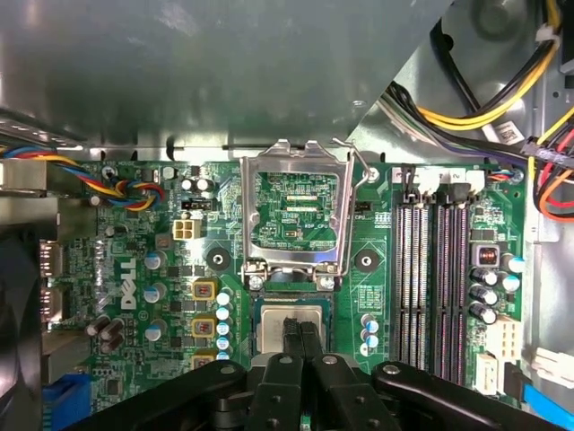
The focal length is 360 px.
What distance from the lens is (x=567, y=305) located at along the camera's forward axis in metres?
0.194

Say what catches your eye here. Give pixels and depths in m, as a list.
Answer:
- green motherboard [134, 269]: 0.182 m
- cpu [272, 325]: 0.175 m

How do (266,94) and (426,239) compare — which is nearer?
(266,94)

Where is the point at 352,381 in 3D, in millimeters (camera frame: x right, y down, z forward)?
(19, 45, 101)

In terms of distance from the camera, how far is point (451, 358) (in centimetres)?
17.5

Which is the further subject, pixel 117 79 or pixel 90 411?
pixel 90 411

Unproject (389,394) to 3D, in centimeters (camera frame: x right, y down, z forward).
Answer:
(3.0, 5.0, 10.3)

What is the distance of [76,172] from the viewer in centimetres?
10.9

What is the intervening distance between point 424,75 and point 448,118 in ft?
0.165

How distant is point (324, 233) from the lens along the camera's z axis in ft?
0.592

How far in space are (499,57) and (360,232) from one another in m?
0.120

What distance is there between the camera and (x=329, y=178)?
179 millimetres

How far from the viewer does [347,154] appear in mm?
181

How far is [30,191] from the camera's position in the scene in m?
0.153

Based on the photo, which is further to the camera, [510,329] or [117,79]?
[510,329]

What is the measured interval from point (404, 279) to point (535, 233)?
0.076 metres

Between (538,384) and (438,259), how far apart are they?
9.9cm

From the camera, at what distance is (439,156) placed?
0.185m
